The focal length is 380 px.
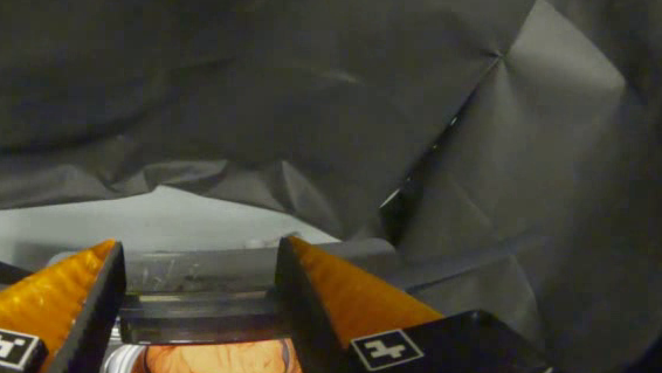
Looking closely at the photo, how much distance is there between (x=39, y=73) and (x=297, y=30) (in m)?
0.420

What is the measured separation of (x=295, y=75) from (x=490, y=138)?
0.373 m

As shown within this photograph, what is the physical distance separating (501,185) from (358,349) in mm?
635

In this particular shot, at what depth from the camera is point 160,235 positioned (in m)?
1.054

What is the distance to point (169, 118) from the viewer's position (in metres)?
0.716

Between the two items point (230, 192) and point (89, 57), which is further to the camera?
point (230, 192)

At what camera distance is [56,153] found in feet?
2.357

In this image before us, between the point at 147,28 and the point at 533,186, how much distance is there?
0.676m

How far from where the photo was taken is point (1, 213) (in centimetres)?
90.2

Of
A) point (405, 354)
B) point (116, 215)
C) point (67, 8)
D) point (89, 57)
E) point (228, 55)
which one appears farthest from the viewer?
point (116, 215)

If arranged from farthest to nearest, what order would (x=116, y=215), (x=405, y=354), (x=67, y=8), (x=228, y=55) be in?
1. (x=116, y=215)
2. (x=228, y=55)
3. (x=67, y=8)
4. (x=405, y=354)

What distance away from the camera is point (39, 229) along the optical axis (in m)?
0.933

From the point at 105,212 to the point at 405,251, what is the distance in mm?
868

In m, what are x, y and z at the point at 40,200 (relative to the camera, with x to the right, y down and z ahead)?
(-0.849, 0.092, 0.916)

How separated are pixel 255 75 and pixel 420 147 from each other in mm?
366

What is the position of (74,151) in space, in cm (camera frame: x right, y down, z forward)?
(-57.9, -7.2, 73.2)

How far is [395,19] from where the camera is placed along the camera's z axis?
529 millimetres

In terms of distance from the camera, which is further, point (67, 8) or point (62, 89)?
point (62, 89)

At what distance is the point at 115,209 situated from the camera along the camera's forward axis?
104.2 cm

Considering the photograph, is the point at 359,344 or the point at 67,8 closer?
the point at 359,344

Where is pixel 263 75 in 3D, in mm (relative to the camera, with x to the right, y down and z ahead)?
(-113, -222, 637)

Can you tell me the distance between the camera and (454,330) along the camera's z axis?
95 mm

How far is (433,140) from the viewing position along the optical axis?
2.423 ft
